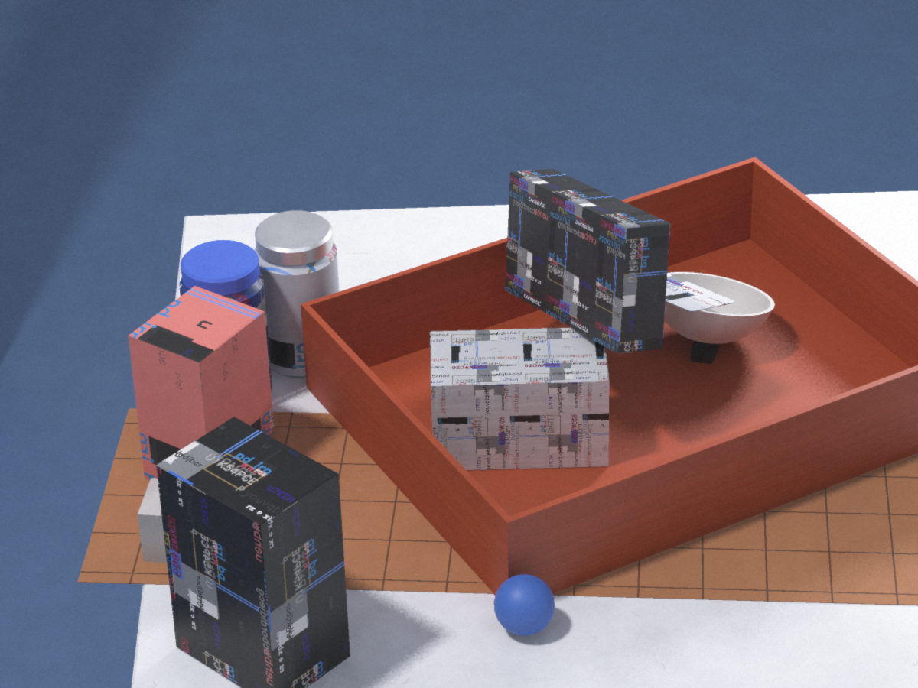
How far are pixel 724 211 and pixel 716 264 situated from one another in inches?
1.69

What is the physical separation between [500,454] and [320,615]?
24.5 centimetres

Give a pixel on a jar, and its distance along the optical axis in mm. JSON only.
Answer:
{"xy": [294, 280], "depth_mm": 1958}

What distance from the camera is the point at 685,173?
3.692 meters

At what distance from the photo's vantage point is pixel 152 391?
1861 mm

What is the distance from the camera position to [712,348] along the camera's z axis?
201.4cm

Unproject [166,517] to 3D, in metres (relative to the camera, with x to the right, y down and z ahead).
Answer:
(-0.185, 0.109, 1.699)

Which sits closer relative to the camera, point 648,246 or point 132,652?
point 648,246

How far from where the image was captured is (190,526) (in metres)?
1.683

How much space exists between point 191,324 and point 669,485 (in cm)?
34.7

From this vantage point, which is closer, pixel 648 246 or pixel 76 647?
pixel 648 246

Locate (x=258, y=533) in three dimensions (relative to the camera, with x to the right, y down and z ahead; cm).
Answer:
(-12.1, 11.5, 163.2)

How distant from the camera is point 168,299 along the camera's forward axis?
136.46 inches

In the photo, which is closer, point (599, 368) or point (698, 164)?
point (599, 368)

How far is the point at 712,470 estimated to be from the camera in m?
1.818

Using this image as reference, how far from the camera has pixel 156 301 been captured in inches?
136.31

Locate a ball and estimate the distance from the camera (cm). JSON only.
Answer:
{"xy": [524, 605], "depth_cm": 174.1}

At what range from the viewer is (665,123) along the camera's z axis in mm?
3808

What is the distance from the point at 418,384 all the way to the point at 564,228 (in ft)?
0.579
